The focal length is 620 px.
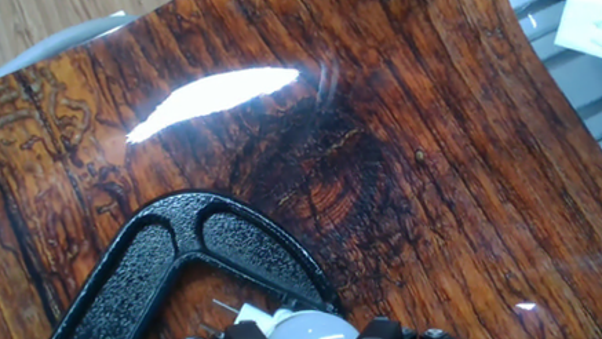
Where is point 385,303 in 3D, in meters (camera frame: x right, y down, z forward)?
(0.050, 0.080, 0.371)

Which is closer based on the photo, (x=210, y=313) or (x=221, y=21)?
(x=210, y=313)

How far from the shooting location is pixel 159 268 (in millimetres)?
357

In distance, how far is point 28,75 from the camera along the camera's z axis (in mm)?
382

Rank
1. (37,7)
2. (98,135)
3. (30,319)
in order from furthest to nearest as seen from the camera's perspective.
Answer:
(37,7) → (98,135) → (30,319)

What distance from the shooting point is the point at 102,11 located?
1.33 meters

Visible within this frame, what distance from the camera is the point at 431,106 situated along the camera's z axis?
1.310ft

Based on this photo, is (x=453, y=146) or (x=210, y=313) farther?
(x=453, y=146)

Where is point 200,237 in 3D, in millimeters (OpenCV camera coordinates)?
(-57, 39, 358)

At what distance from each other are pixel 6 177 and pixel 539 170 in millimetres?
326

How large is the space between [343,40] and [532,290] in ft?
0.64

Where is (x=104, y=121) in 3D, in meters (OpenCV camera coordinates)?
(-0.120, -0.029, 0.386)

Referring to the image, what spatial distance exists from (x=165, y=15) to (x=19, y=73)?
0.307ft

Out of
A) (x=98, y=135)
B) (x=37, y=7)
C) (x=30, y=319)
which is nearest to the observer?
(x=30, y=319)

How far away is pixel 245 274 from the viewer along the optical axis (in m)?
0.35

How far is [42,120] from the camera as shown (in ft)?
1.25

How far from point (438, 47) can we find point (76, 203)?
0.814 ft

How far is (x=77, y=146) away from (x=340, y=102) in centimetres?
16.3

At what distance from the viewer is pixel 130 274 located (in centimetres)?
35.7

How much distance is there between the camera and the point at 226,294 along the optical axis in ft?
1.20

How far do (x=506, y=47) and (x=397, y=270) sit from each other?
6.57 inches

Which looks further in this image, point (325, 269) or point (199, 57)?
point (199, 57)

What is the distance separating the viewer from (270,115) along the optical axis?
39.3 centimetres
